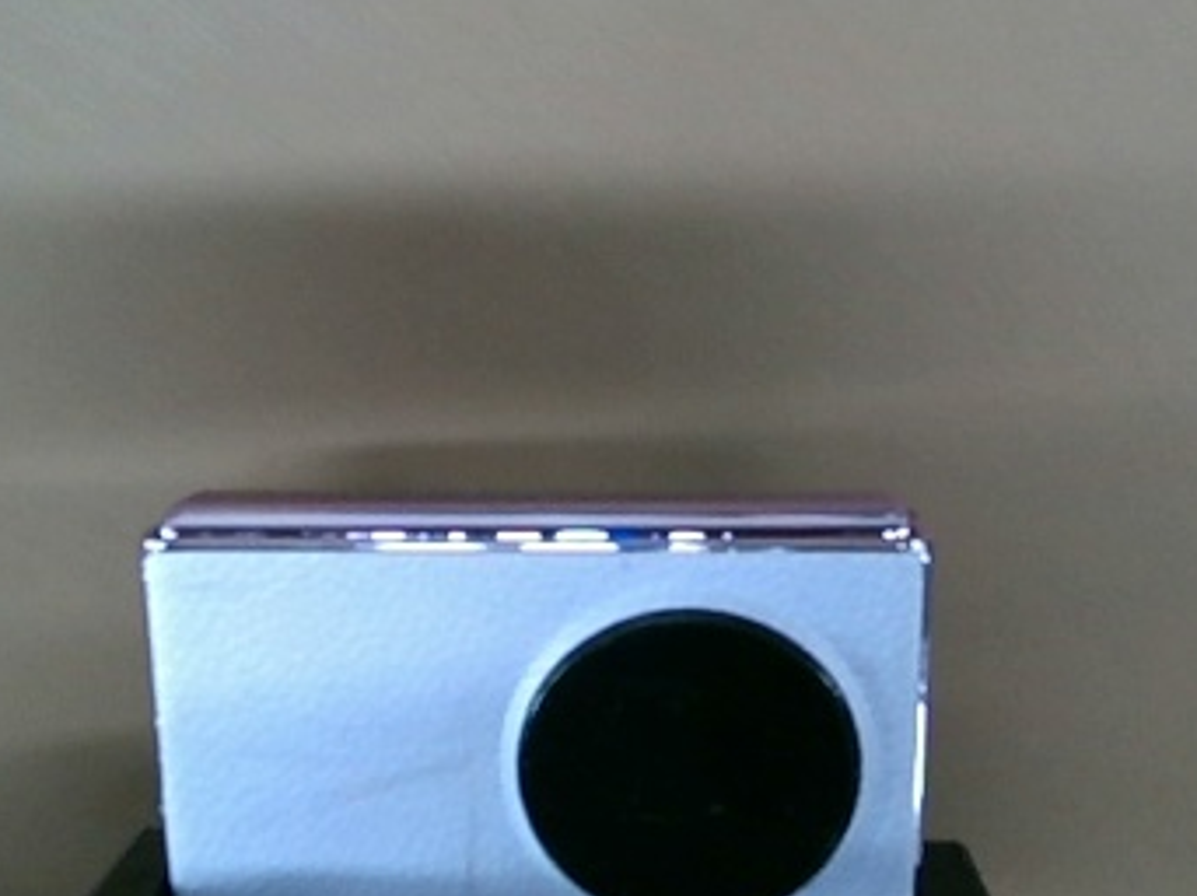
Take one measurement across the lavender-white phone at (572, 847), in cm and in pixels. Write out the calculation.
Physical size ≈ 7.2 cm
Endpoints: (169, 847), (918, 847)
Size in the image = 918 - 169 = 749 px
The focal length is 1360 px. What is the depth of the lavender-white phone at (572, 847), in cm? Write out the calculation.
Depth = focal length * physical size / size in the image = 1360 * 7.2 / 749 = 13.1 cm
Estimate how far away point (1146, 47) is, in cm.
19.7
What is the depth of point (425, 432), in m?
0.186
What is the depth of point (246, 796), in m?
0.130
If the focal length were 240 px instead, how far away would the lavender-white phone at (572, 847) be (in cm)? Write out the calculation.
Depth = focal length * physical size / size in the image = 240 * 7.2 / 749 = 2.3 cm
